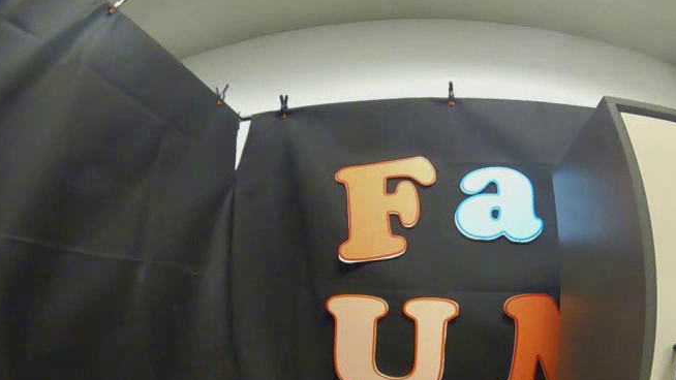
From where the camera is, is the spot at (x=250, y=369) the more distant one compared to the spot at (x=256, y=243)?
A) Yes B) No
B) No
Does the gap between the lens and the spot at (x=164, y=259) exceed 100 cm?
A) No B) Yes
A) No
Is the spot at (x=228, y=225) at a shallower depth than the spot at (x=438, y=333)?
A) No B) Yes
A) No
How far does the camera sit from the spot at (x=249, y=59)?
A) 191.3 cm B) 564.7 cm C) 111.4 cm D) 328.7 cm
A) 191.3 cm
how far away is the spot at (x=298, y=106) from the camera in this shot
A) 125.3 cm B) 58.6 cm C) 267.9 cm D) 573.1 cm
A) 125.3 cm
